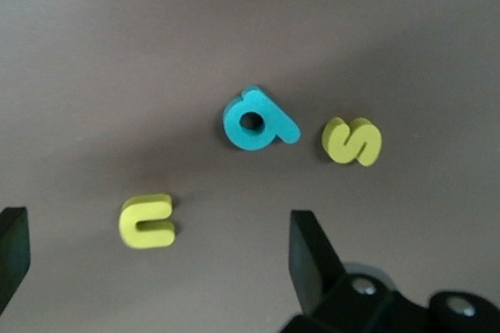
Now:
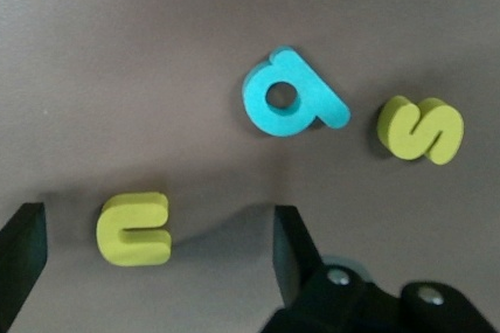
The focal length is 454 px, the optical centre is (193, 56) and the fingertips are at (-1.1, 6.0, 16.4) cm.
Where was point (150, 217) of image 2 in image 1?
[158, 212]
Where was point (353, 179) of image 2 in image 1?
[305, 178]
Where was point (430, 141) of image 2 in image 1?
[358, 150]
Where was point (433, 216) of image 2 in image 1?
[363, 204]
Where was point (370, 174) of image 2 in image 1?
[316, 175]
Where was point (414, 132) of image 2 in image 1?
[346, 144]
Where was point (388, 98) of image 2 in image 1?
[328, 120]
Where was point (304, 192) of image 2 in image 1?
[269, 189]
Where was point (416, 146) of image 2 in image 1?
[348, 154]
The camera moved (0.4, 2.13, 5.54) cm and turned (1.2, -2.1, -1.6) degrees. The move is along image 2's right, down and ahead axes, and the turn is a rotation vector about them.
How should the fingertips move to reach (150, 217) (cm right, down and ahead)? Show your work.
Match in image 1: (158, 212)
Lens distortion: small
With the camera's turn undone = (158, 212) rotated by (-1.2, 2.1, 1.6) degrees = (170, 222)
Disparity in x = 170 − 150 = 20 px
Pixels from centre = 170 − 193 = -23 px
Depth = (focal length × move right − pixels from centre × move ahead) ÷ disparity = (454 × 0.4 − (-23) × 5.54) ÷ 20 = (181.6 − (-127.42)) ÷ 20 = 309.02 ÷ 20 = 15.5 cm
Right of the camera = (x − centre x) × depth ÷ focal length = (150 − 193) × 15.5 ÷ 454 = -1.5 cm
Down from the camera = (y − centre y) × depth ÷ focal length = (217 − 56) × 15.5 ÷ 454 = 5.5 cm
From the fingertips = (right, down, depth) − fingertips = (-1.5, 5.5, 15.5) − (-1.1, 6.0, 16.4) = (-0.4, -0.5, -0.9) cm
Would closing now pinch that exact spot? yes
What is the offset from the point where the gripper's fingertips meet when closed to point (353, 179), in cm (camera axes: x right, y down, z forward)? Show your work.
Match in image 1: (305, 178)
Lens distortion: small
With the camera's turn undone = (305, 178) rotated by (-1.2, 2.1, 1.6) degrees = (320, 193)
Disparity in x = 320 − 353 = -33 px
Pixels from centre = 320 − 193 = 127 px
Depth = (focal length × move right − pixels from centre × move ahead) ÷ disparity = (454 × 0.4 − 127 × 5.54) ÷ (-33) = (181.6 − 703.58) ÷ (-33) = -521.98 ÷ (-33) = 15.8 cm
Right of the camera = (x − centre x) × depth ÷ focal length = (353 − 193) × 15.8 ÷ 454 = 5.6 cm
Down from the camera = (y − centre y) × depth ÷ focal length = (179 − 56) × 15.8 ÷ 454 = 4.3 cm
From the fingertips = (right, down, depth) − fingertips = (5.6, 4.3, 15.8) − (-1.1, 6.0, 16.4) = (6.7, -1.7, -0.6) cm
Would closing now pinch that exact spot? no
